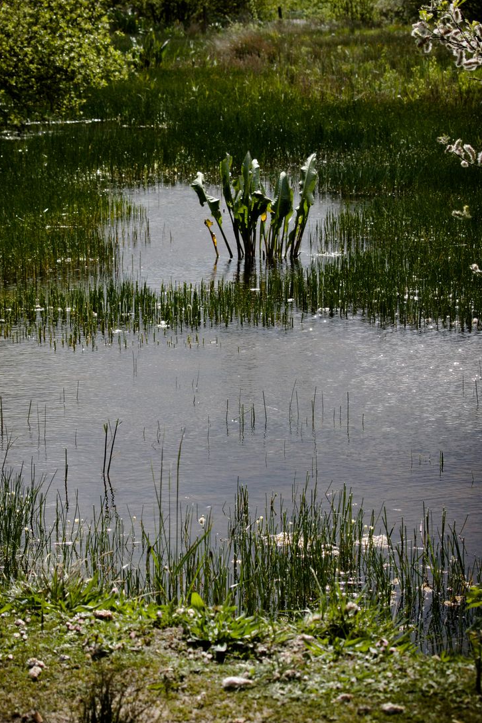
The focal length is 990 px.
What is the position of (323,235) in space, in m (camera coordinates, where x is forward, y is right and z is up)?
(12.75, 1.07, 1.63)

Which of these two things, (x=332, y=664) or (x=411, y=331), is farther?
(x=411, y=331)

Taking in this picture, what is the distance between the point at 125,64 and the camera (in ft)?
71.7

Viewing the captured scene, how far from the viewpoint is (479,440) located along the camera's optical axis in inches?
265

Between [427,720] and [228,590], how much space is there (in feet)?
4.52

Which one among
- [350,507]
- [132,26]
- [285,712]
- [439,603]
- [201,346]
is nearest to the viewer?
[285,712]

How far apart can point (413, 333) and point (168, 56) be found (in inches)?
906

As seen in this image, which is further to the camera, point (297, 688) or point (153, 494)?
point (153, 494)

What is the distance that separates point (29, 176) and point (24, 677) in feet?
43.4

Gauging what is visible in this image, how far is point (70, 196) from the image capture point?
14.8 m

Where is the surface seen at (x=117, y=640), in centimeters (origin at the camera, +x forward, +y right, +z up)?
(396, -49, -110)

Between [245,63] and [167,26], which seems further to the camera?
[167,26]

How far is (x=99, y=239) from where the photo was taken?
41.5ft

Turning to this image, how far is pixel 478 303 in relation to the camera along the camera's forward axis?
9780 millimetres

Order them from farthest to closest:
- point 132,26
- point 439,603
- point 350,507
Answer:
point 132,26
point 350,507
point 439,603

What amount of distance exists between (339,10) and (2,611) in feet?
149

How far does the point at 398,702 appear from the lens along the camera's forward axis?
3.45 meters

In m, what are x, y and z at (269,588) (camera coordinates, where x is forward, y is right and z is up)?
(4.54, 0.13, -1.02)

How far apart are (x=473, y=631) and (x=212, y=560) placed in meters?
1.32

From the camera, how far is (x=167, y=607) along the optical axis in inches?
166

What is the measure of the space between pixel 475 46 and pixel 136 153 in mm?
13314

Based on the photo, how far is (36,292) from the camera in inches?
408

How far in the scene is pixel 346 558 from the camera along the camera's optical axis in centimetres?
491
